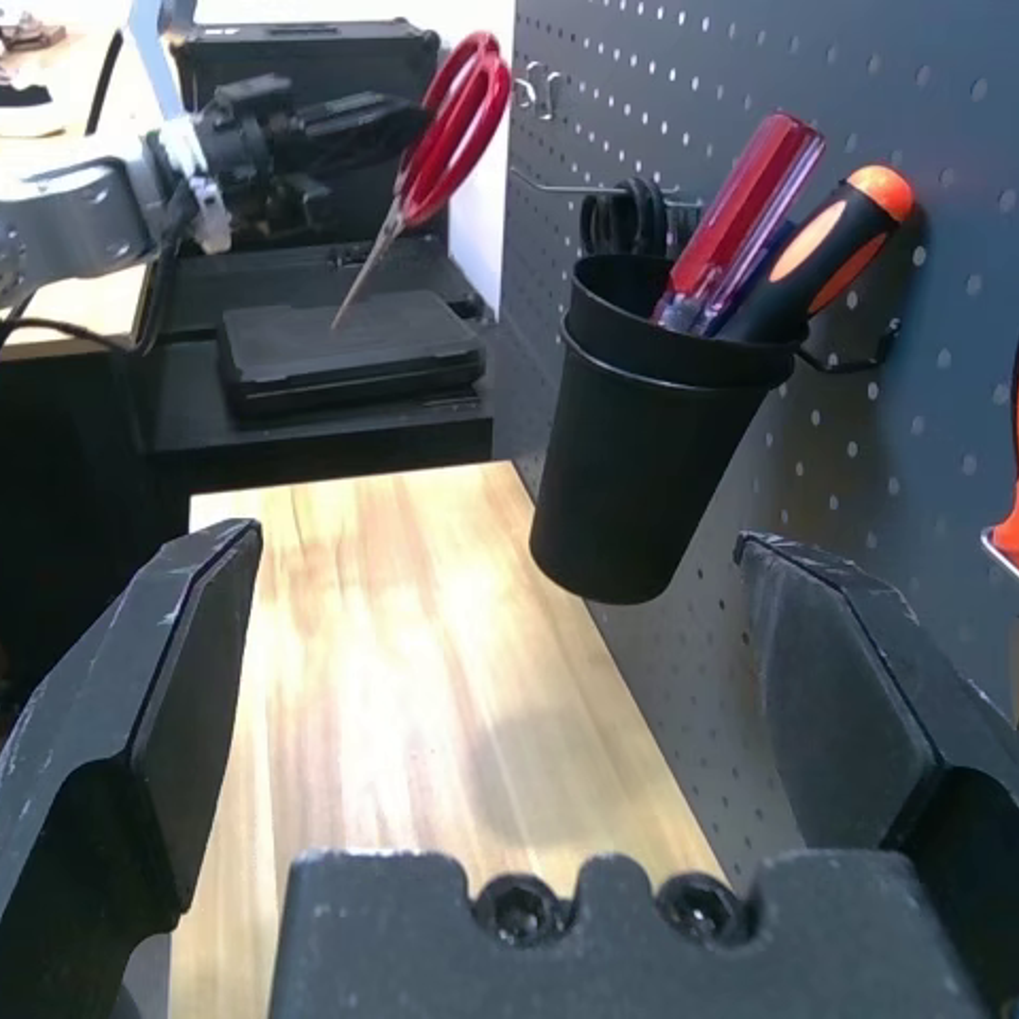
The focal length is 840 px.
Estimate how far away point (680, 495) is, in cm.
29.6
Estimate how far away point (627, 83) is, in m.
0.452
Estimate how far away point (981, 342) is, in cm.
24.4
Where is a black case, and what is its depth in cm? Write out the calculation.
Pixel: (349, 353)
Opposite edges: (219, 366), (479, 339)
Apparent size = √((479 − 219)² + (366 − 339)²) = 261 px
Physical size ≈ 33.8 cm
Distance = focal length × physical size / apparent size = 840 × 33.8 / 261 = 108.8 cm
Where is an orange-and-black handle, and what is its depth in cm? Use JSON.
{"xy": [839, 243], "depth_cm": 25.9}
